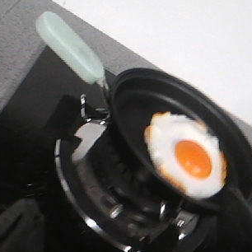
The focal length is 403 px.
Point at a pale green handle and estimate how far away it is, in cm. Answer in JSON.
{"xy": [69, 46], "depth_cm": 30.8}
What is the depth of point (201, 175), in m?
0.35
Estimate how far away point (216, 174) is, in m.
0.37
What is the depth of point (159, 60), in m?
0.63
